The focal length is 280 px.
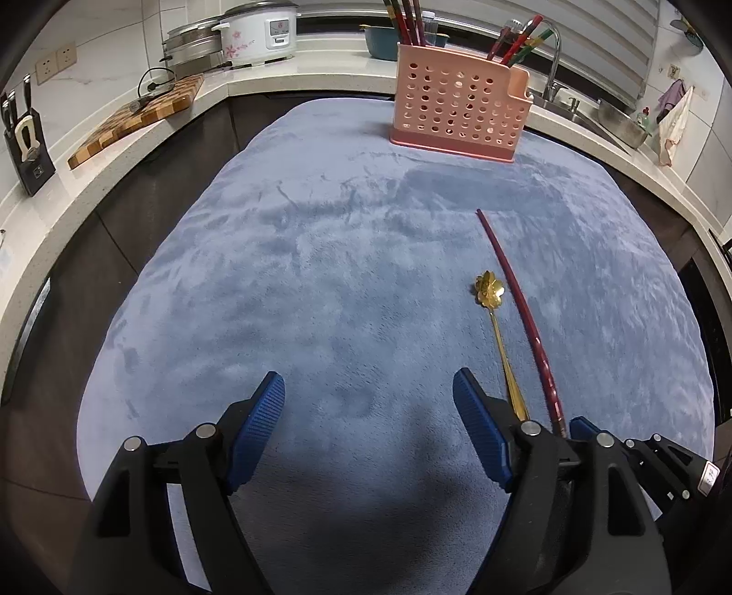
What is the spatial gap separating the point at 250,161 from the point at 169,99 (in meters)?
0.31

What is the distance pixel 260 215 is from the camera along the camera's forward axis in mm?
236

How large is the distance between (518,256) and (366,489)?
0.709 ft

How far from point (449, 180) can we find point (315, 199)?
15.2cm

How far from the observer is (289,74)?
0.46m

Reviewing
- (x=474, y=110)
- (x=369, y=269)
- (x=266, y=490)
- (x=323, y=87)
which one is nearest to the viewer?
(x=266, y=490)

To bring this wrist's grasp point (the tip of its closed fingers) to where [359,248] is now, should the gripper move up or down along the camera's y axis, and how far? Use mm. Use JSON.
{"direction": "up", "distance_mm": 73}

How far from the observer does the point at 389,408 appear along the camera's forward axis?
15.0 cm

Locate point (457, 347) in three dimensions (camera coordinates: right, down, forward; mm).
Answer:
(59, 32, 174)

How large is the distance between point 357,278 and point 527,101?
33.2 centimetres

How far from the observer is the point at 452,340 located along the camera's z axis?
0.18 meters

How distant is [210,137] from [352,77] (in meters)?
0.35

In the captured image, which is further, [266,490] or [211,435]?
[266,490]

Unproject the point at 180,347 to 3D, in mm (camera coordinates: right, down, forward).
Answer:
(-125, 34, 156)

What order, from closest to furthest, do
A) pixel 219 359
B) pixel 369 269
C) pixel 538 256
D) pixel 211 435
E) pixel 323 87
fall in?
pixel 211 435 < pixel 219 359 < pixel 369 269 < pixel 538 256 < pixel 323 87

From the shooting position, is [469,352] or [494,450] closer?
[494,450]

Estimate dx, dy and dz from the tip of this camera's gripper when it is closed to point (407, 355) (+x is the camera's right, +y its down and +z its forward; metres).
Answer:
(0.026, 0.001, 0.039)

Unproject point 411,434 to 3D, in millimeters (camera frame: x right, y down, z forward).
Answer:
(25, 76, 142)

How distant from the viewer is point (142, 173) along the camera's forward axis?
338 millimetres

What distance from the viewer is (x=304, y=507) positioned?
11.5 cm

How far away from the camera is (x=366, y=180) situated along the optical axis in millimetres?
275

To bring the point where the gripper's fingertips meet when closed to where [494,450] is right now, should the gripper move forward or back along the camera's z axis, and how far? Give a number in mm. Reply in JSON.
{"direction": "back", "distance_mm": 60}

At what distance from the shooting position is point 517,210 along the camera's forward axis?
10.38 inches

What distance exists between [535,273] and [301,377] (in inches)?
8.09

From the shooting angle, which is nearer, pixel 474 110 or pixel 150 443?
pixel 150 443

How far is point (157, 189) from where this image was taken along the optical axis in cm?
39.1

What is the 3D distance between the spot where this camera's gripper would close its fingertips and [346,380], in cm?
3.2
